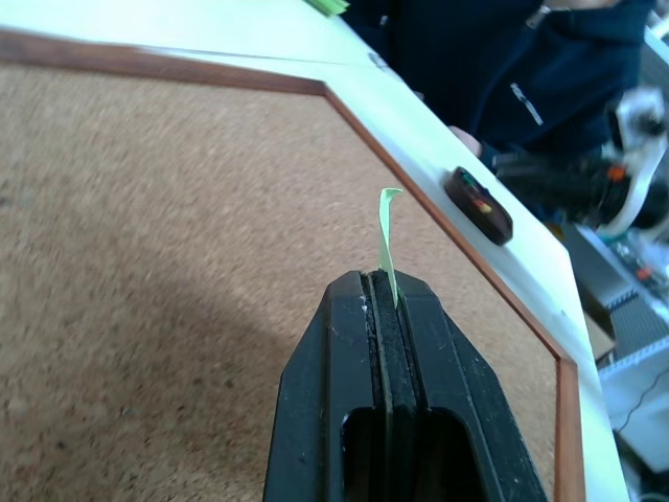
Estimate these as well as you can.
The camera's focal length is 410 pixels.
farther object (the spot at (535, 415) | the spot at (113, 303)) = spot at (535, 415)
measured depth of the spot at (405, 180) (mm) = 323
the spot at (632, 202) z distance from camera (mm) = 296
